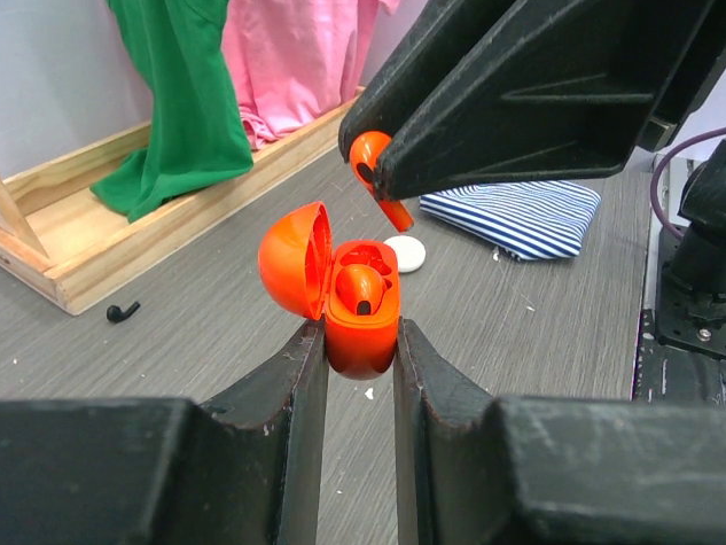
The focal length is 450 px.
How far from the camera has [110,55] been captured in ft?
2.060

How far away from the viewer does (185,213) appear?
509 mm

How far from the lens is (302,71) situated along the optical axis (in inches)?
27.46

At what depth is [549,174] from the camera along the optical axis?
13.4 cm

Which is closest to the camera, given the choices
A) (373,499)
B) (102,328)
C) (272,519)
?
(272,519)

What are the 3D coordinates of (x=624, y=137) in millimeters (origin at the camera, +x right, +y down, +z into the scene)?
(77, -40, 132)

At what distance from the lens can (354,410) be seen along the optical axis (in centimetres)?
35.6

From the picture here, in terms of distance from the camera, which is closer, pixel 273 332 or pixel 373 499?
pixel 373 499

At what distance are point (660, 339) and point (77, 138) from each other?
746mm

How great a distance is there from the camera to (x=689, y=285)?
1.419 ft

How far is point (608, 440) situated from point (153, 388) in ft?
1.318

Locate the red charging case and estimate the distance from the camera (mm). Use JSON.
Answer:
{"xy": [361, 340], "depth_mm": 116}

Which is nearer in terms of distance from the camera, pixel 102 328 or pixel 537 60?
pixel 537 60

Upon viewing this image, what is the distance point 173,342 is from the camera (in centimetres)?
41.2

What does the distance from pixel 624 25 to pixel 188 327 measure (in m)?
0.406

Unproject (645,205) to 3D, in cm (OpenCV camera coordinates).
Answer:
(36.4, -8.6, 57.5)

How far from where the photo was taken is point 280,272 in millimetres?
115

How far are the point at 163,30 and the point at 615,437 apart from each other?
53.7cm
